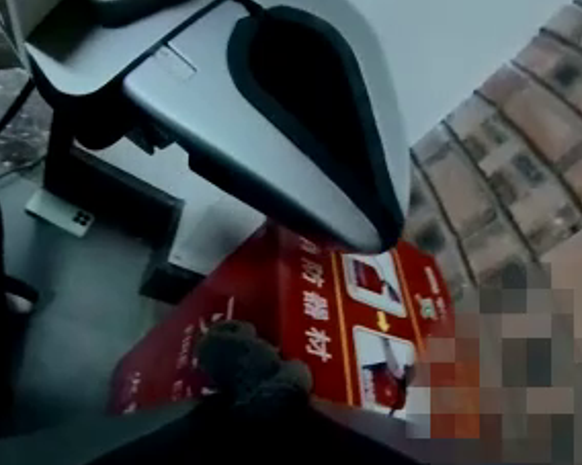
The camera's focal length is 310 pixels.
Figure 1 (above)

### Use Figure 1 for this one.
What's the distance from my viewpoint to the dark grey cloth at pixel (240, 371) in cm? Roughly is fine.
About 8cm

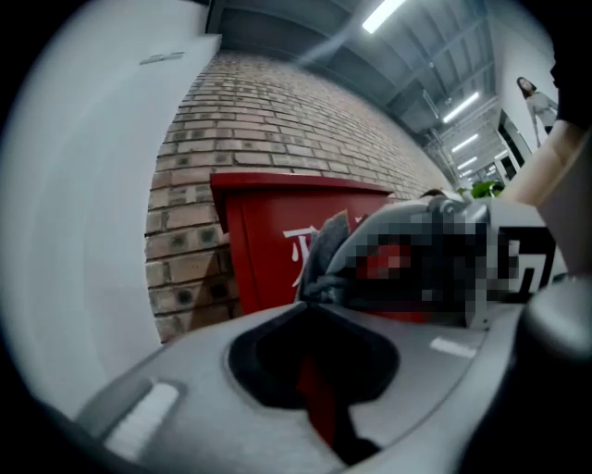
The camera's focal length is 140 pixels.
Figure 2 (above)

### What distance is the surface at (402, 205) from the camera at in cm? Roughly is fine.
About 9cm

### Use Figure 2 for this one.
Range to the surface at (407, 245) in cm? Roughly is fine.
About 10cm

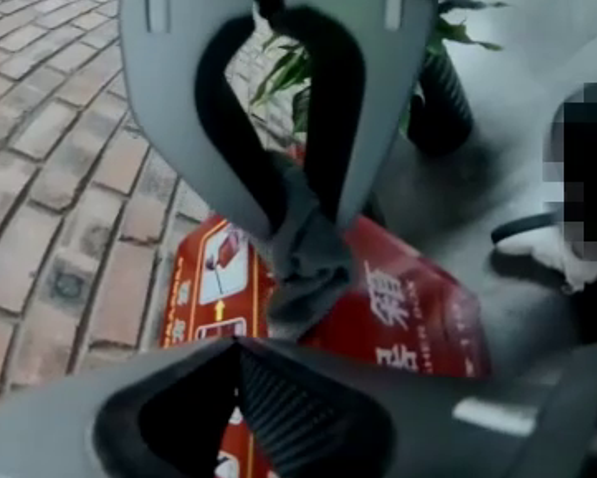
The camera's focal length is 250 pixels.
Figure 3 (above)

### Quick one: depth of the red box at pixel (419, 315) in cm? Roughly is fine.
About 24cm

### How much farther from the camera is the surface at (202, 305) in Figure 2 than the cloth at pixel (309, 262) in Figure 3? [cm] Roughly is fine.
13cm

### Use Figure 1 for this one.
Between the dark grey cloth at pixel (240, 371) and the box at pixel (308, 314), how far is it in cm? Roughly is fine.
About 8cm

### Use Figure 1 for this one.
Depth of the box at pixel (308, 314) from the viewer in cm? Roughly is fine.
About 16cm

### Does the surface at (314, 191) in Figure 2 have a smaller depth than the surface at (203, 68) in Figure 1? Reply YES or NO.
NO

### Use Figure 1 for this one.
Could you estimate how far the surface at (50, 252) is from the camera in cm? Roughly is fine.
About 58cm

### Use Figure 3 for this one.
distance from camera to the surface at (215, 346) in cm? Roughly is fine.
About 8cm

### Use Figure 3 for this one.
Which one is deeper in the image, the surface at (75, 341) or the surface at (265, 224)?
The surface at (75, 341)

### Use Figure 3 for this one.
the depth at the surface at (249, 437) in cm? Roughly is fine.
About 11cm

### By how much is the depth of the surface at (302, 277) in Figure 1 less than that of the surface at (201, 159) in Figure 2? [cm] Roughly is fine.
15cm

